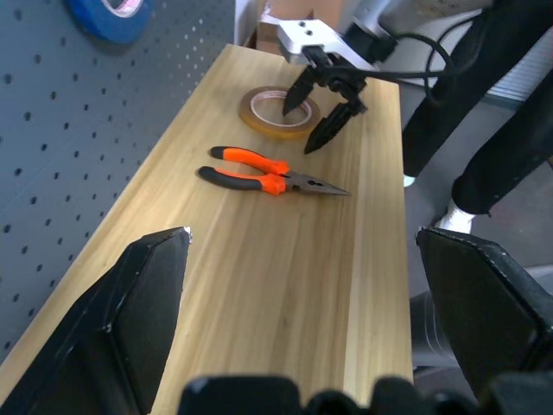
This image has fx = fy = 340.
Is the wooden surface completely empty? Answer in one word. No
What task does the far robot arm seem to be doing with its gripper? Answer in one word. Grasping
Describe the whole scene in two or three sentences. A light wooden work surface holds a pair of orange and black pliers and a roll of yellowish-brown tape, with a robot arm's black gripper positioned over the tape. A grey perforated board stands on the left with a blue roll near its top, and someone in dark trousers is partly visible on the right. Black gripper parts frame the bottom corners of the view.
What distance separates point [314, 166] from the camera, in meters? It's 0.402 m away.
